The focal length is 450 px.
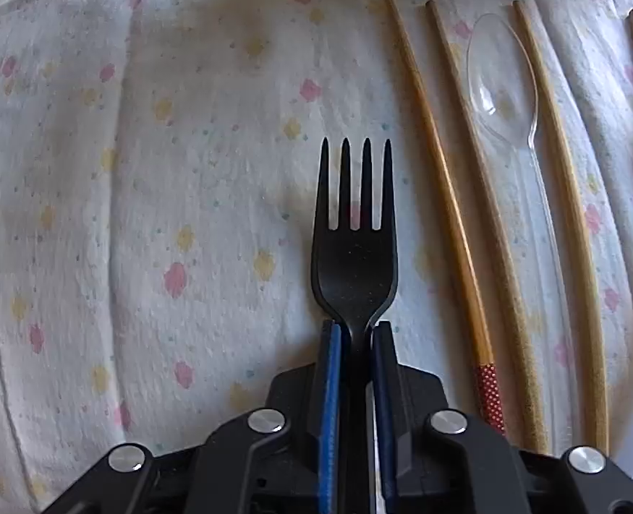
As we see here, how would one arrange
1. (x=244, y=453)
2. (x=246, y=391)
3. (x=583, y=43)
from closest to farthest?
1. (x=244, y=453)
2. (x=246, y=391)
3. (x=583, y=43)

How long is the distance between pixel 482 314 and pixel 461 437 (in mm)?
61

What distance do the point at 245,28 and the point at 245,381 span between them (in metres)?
0.129

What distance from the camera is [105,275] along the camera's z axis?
5.43 inches

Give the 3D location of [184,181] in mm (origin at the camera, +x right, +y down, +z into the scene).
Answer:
(-45, -25, 144)

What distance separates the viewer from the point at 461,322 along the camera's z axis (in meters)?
0.132

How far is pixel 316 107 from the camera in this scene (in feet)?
0.487

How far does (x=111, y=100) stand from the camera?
0.500ft

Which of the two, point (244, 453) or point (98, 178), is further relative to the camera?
point (98, 178)

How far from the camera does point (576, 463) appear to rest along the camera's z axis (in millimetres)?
61

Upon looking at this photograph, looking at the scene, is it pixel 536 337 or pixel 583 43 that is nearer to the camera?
pixel 536 337

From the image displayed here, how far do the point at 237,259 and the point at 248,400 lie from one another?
4.4 centimetres

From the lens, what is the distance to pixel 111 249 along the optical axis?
140 millimetres

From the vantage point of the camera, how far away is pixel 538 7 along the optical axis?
0.515ft

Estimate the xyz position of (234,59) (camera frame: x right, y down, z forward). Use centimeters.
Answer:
(-3.2, -7.3, 15.4)

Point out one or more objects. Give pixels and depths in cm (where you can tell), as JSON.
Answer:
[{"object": "white floral tablecloth", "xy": [104, 115], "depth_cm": 15.1}, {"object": "clear spoon", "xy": [502, 79]}, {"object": "black plastic fork", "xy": [355, 267], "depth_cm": 13.2}]

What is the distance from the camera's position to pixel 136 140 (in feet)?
0.486

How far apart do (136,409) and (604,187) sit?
0.593 ft
